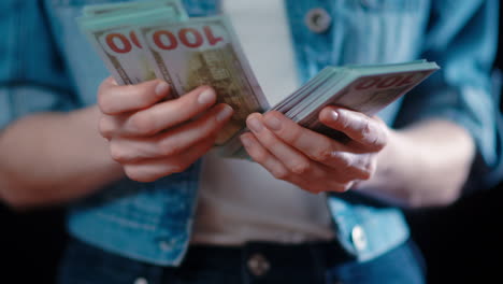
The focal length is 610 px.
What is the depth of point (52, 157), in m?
0.55
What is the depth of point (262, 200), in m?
0.57
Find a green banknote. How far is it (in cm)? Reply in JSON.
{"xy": [206, 65], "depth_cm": 41.7}
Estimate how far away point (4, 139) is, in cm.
56.4
